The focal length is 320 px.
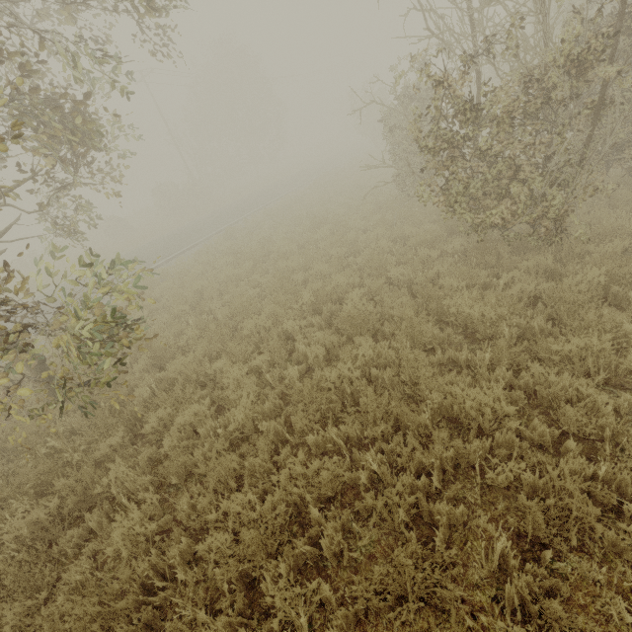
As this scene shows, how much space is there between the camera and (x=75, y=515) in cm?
433

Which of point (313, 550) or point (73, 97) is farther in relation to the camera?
point (73, 97)

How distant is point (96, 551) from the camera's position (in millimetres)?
3975

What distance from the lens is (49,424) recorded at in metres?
6.29

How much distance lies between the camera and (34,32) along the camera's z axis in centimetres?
415

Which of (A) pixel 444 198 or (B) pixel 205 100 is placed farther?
(B) pixel 205 100

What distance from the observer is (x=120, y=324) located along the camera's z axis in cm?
471

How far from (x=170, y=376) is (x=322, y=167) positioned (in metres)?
30.8

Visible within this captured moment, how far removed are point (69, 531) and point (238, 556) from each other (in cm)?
257

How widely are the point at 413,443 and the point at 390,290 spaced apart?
4296 mm

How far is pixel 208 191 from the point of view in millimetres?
32125

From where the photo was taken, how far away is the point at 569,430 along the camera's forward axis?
3555 mm

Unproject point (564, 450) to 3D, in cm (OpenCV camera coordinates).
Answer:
(260, 141, 331)

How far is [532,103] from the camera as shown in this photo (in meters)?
5.07

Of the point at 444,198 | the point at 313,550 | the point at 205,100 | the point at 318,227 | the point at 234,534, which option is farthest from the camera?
the point at 205,100

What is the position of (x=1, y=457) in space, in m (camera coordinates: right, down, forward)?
(-5.84, 2.63, 5.87)

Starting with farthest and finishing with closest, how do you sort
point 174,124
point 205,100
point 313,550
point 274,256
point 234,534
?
point 205,100, point 174,124, point 274,256, point 234,534, point 313,550

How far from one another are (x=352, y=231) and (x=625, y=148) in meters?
7.00

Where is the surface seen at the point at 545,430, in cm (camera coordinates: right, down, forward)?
(250, 124, 344)

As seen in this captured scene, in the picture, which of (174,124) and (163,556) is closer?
(163,556)

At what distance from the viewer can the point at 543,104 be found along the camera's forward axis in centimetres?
517
